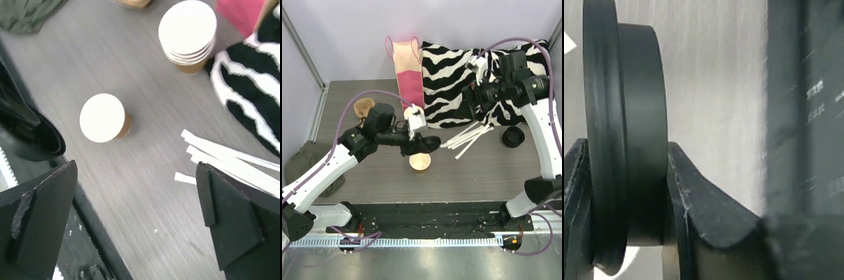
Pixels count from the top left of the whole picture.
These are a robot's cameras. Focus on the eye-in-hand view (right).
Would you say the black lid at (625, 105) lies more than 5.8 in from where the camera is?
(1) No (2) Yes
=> (1)
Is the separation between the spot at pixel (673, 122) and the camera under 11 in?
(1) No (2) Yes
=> (1)
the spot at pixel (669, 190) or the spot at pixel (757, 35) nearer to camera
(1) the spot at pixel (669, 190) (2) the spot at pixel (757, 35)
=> (1)
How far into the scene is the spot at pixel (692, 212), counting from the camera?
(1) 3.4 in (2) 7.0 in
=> (1)
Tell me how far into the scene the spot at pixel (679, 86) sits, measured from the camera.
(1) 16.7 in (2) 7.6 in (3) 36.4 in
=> (1)
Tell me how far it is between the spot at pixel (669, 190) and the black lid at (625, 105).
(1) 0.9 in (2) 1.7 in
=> (1)
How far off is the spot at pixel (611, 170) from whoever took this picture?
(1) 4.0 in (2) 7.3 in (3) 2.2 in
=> (1)
